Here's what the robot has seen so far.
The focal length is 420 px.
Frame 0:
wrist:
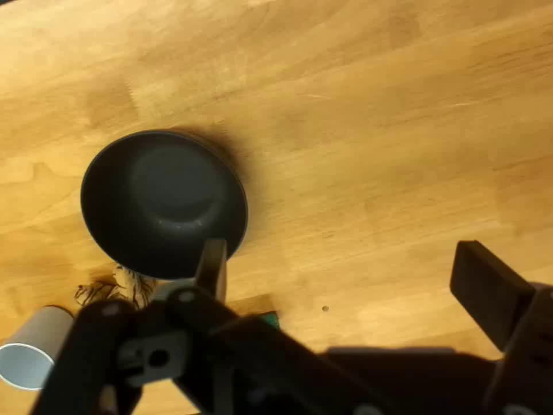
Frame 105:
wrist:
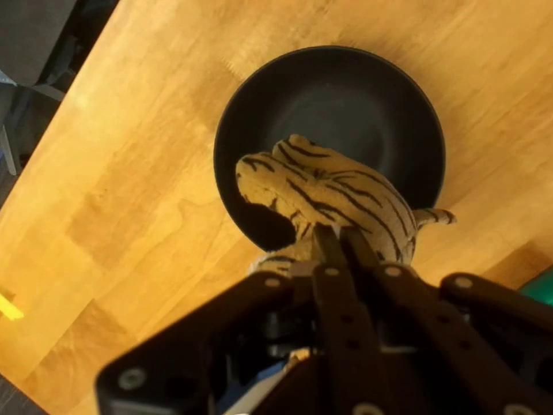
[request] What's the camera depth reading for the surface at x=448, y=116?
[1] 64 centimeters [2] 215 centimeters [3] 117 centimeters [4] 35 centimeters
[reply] 4
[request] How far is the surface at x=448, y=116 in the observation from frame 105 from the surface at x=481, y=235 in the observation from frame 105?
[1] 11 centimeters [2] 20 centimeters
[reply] 1
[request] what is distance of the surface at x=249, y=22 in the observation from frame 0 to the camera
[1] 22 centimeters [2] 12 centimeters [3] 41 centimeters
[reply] 3
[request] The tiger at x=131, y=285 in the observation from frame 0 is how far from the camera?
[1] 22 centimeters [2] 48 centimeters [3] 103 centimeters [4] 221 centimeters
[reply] 2
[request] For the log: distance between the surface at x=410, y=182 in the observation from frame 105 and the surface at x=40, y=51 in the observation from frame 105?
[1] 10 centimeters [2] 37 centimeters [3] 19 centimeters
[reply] 2
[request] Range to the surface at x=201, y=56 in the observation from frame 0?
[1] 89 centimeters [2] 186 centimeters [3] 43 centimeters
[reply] 3
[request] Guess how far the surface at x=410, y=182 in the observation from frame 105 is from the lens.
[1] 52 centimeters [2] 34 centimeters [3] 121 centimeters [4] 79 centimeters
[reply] 2
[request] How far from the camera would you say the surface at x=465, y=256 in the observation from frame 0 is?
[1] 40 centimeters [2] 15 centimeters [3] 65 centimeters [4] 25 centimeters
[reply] 2
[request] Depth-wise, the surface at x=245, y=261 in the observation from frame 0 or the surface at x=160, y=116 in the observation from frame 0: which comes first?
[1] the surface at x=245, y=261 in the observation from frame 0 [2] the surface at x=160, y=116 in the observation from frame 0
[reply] 2
